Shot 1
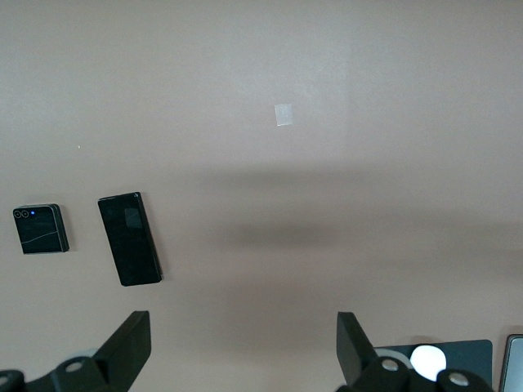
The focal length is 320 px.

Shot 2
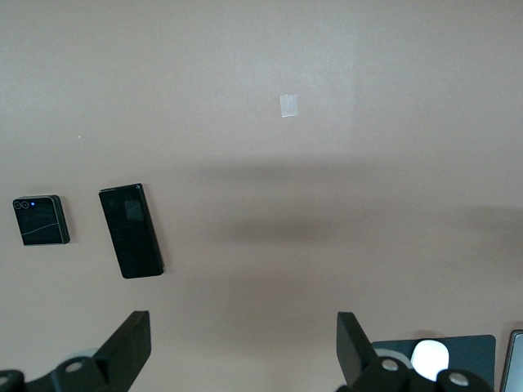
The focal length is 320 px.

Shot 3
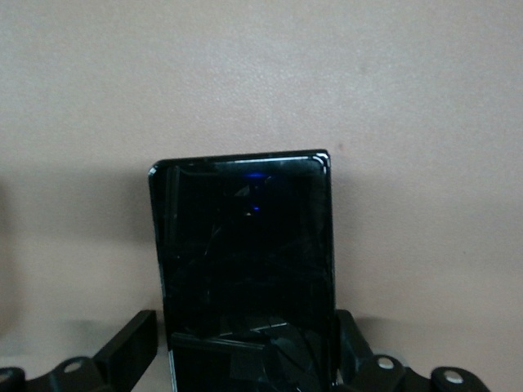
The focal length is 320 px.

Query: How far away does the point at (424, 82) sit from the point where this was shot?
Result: 12.6 cm.
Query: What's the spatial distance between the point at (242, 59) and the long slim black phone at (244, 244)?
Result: 7.2 cm.
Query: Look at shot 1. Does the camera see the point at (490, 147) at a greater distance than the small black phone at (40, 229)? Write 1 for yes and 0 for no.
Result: 0
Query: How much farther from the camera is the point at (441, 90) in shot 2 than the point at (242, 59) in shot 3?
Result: 30.9 cm.
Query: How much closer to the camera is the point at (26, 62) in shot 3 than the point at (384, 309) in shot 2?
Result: 40.1 cm.
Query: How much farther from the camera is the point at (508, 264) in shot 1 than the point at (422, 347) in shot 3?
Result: 34.6 cm.
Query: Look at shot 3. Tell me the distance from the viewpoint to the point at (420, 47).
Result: 12.4 cm.
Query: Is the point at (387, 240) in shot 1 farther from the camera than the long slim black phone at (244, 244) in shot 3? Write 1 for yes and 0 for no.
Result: 1
